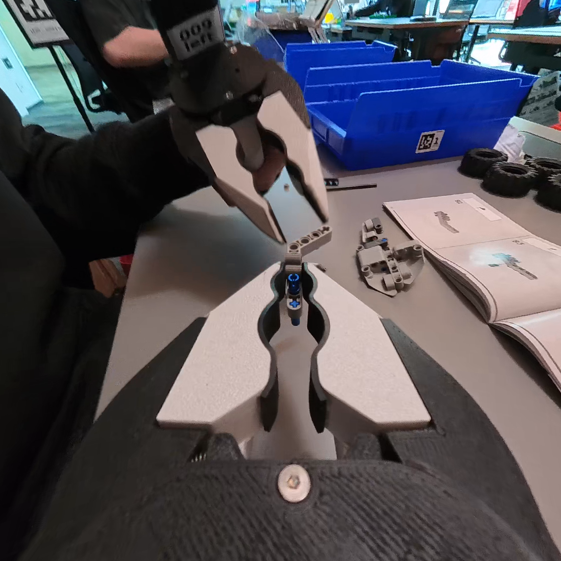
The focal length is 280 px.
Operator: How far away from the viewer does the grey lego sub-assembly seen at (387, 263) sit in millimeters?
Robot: It's 253 mm away.
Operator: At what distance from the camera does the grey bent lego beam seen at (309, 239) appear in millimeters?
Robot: Depth: 160 mm.
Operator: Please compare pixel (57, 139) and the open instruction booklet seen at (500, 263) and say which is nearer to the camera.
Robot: Should be the open instruction booklet seen at (500, 263).
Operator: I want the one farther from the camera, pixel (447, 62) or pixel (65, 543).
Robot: Pixel (447, 62) is the more distant one.
